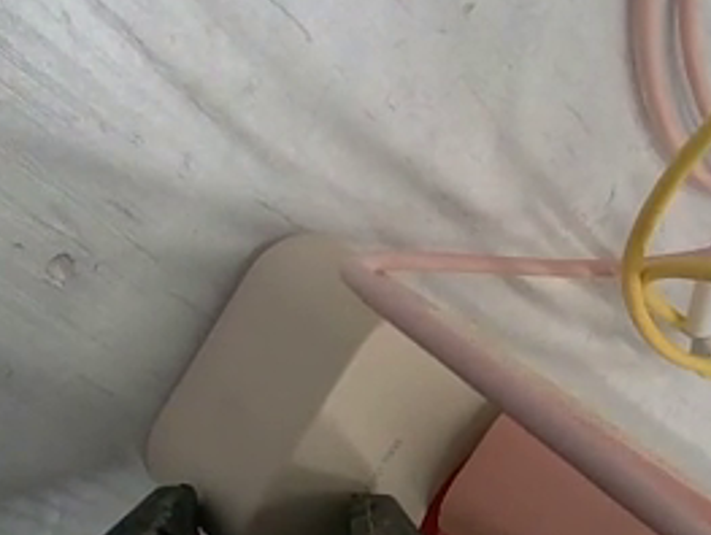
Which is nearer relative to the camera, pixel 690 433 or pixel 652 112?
pixel 652 112

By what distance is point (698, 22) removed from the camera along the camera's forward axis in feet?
0.65

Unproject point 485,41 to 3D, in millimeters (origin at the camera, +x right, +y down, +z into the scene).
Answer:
(20, -35, 172)

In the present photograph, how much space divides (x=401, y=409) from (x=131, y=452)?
0.04 metres

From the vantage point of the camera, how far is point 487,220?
0.18 meters

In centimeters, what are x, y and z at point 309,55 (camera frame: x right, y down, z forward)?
(-0.7, -2.9, 15.3)

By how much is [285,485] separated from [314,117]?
0.175ft

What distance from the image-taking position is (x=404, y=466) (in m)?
0.15

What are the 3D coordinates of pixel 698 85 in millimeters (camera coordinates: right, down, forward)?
(63, -33, 204)

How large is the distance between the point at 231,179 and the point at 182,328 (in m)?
0.02

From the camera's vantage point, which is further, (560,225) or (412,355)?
(560,225)

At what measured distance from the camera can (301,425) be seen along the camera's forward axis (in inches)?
5.47

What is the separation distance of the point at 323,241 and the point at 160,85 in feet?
0.11

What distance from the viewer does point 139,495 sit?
0.16 m

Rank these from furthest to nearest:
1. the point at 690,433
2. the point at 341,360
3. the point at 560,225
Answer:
the point at 690,433, the point at 560,225, the point at 341,360

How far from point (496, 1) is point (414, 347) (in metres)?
0.06

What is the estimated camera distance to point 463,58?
170mm

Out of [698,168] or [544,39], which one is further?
[698,168]

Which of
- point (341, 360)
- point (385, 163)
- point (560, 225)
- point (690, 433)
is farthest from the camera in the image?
point (690, 433)

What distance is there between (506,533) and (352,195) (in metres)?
0.06

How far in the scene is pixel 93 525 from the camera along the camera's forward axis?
0.509ft

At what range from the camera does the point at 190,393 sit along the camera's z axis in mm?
151

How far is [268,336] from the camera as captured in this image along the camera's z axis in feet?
0.48
